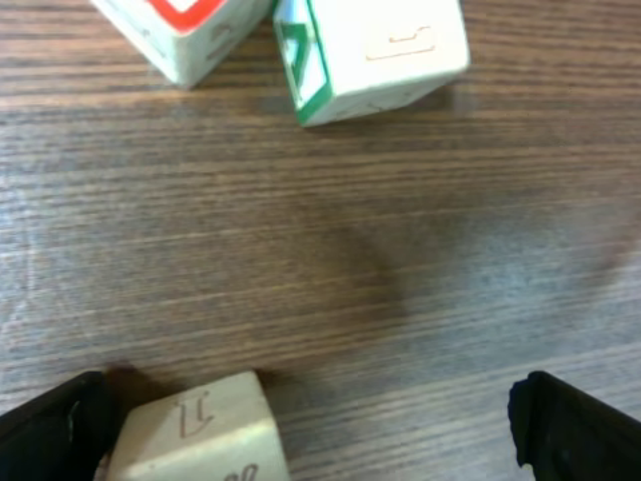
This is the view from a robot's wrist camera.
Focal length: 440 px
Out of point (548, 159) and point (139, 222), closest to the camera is point (139, 222).
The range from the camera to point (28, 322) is 0.094m.
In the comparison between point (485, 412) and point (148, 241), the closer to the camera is point (148, 241).
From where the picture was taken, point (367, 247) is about 0.115m away.
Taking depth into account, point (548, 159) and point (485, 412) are 0.077m apart.
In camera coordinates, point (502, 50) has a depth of 0.124m.
